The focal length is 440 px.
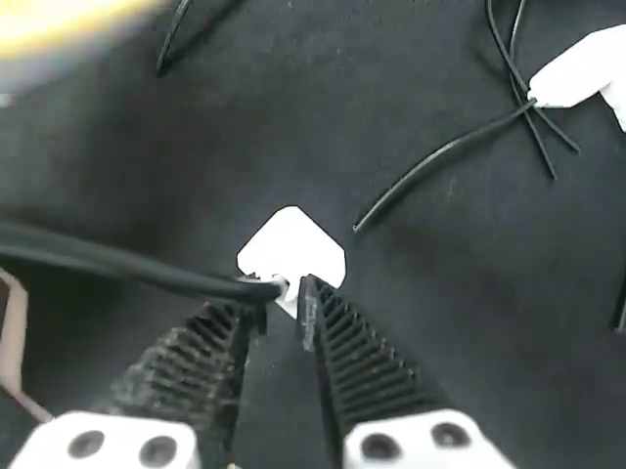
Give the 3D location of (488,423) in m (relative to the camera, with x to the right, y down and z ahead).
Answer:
(0.117, 0.126, 0.289)

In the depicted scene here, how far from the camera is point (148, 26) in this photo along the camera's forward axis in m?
0.249

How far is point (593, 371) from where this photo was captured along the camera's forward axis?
0.943 ft

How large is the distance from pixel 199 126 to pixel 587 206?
0.240 m

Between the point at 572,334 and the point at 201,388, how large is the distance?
275mm

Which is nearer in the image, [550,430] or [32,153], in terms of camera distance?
[32,153]

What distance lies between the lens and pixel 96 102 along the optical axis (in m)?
0.252

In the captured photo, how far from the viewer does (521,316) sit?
28.0cm

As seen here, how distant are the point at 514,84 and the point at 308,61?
12.3 centimetres

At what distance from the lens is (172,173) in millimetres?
259

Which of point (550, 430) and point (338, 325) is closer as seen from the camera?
point (338, 325)

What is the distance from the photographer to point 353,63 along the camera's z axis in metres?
0.258

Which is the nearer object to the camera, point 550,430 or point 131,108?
point 131,108

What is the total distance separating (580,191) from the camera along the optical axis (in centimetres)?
27.4

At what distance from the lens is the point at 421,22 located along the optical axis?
258mm

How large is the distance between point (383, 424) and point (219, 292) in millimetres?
55

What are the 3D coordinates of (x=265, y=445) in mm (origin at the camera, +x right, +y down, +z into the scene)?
(-27, 138, 286)

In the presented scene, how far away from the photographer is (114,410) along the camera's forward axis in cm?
8.1

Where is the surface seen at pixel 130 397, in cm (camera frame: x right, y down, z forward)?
(-3.3, 3.2, 8.5)

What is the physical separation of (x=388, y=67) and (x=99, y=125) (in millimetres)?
169

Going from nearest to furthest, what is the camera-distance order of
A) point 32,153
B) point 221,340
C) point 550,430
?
point 221,340 → point 32,153 → point 550,430

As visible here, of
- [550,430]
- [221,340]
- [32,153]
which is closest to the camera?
[221,340]

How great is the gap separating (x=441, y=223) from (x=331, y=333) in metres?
0.181
